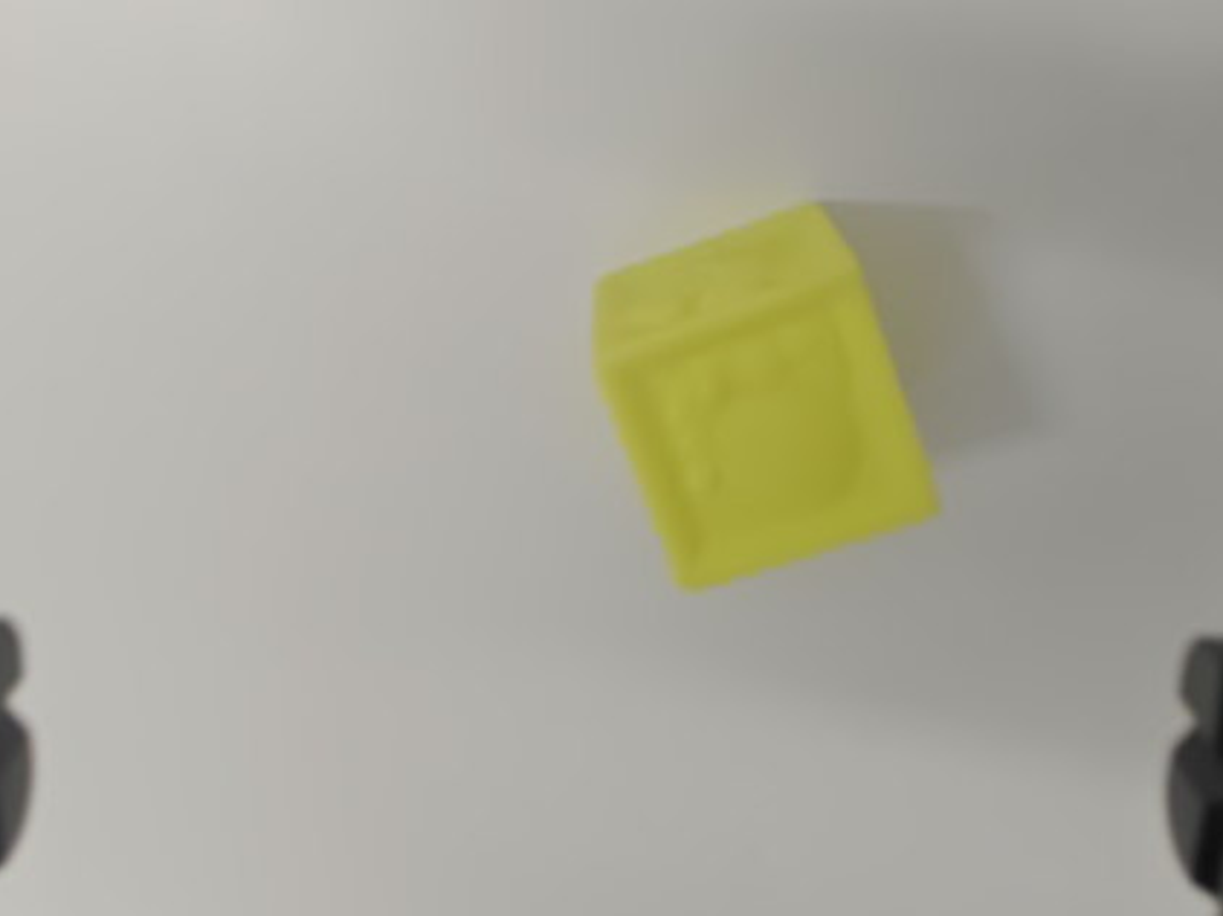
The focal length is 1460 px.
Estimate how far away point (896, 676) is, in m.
0.35
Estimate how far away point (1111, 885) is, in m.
0.36
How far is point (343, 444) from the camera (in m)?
0.34
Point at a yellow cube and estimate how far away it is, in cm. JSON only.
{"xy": [749, 378], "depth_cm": 28.3}
